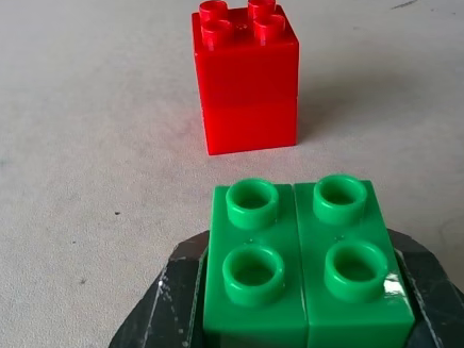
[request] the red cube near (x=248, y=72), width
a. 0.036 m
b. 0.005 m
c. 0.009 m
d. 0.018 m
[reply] a
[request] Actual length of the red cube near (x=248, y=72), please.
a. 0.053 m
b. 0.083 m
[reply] a
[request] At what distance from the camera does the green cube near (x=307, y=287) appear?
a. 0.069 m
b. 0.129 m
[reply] a
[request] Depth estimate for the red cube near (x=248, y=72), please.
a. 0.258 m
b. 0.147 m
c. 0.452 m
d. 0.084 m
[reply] b
